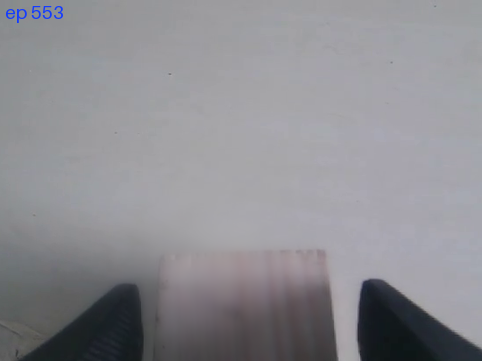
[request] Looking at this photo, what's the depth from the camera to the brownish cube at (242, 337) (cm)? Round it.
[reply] 11 cm.
